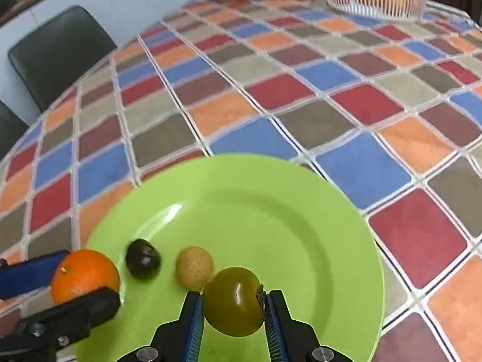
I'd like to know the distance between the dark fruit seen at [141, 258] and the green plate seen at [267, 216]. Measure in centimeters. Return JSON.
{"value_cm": 9.7}
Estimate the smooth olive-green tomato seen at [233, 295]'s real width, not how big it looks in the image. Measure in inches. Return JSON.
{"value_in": 1.0}
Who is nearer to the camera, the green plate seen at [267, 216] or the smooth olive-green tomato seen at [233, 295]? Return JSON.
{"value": "smooth olive-green tomato"}
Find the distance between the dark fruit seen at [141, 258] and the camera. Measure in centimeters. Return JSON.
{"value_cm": 19.6}
